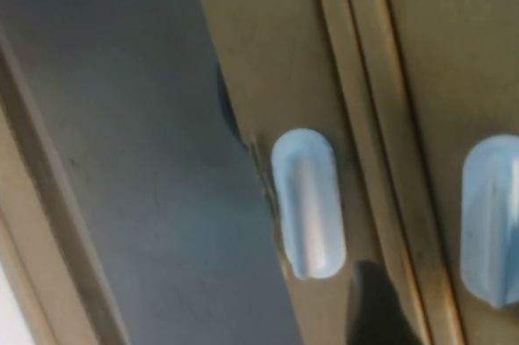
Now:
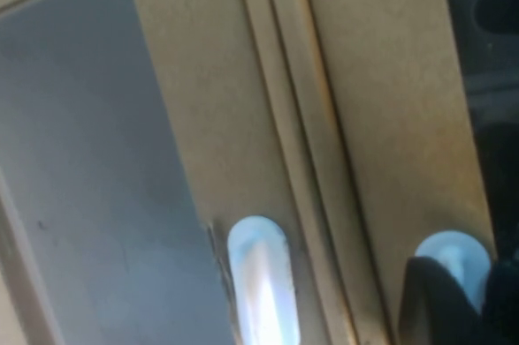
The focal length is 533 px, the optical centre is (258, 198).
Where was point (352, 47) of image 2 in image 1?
out of view
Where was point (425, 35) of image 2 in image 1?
out of view
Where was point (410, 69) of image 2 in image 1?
out of view
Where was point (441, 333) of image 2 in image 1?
on the gripper
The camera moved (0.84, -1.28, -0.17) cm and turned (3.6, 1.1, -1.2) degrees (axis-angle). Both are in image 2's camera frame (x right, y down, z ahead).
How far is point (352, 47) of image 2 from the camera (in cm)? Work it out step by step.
Same point in image 1: out of view, so can't triangulate
Estimated depth ≈ 11.0 cm
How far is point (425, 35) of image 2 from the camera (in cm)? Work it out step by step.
Same point in image 1: out of view, so can't triangulate
Estimated depth ≈ 10.4 cm
